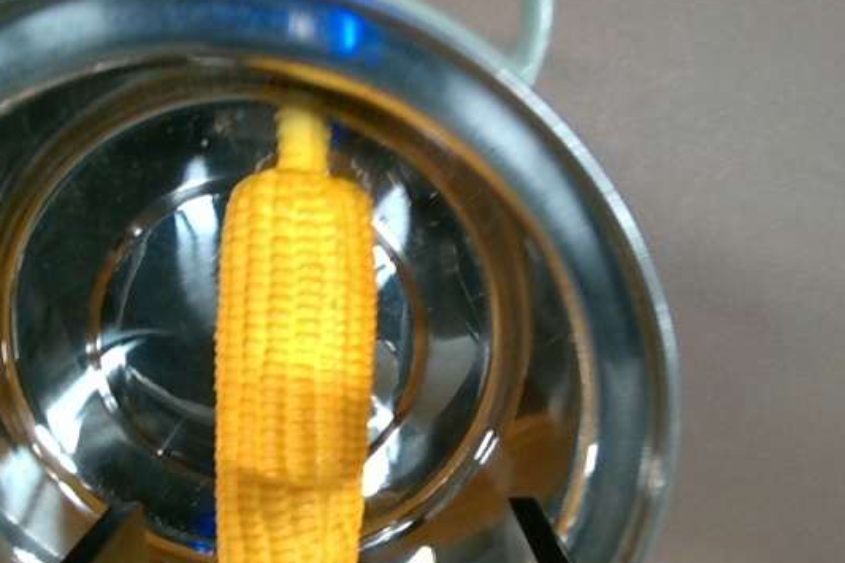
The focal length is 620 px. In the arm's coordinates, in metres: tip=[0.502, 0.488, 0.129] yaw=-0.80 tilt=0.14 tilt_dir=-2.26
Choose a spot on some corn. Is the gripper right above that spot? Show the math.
Corn: pixel (295, 321)
Going straight down, the gripper lands at: (330, 464)
Gap right in the picture ≈ -0.009 m
Gap up in the picture ≈ 0.045 m
Picture right, in the arm's axes = (cos(yaw), sin(yaw)) = (cos(-0.80), sin(-0.80)) = (0.697, -0.717)
Picture up, in the arm's axes = (-sin(yaw), cos(yaw)) = (0.717, 0.697)
Move = gap right × picture right + gap up × picture up = -0.009 × (0.697, -0.717) + 0.045 × (0.717, 0.697) = (0.026, 0.038) m
Goal = tip + move = (0.502, 0.488) + (0.026, 0.038) = (0.528, 0.526) m
Distance to move = √(0.026² + 0.038²) = 0.046 m
Lined up (within 0.02 m)? 0.046 ≥ 0.02, so no
